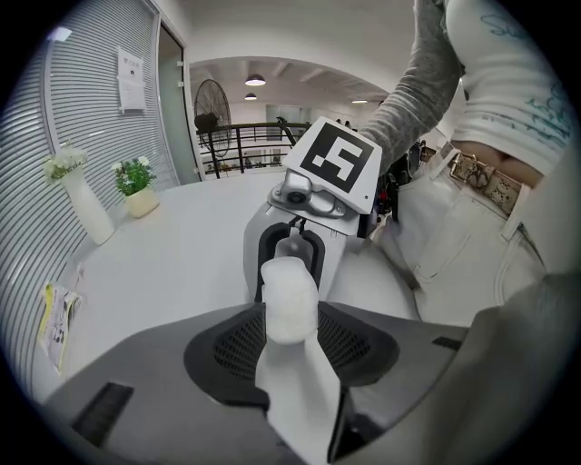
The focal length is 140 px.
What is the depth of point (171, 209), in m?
0.340
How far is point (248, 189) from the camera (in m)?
0.431
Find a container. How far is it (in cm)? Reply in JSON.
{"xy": [289, 302], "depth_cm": 9.9}
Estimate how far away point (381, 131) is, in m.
0.148
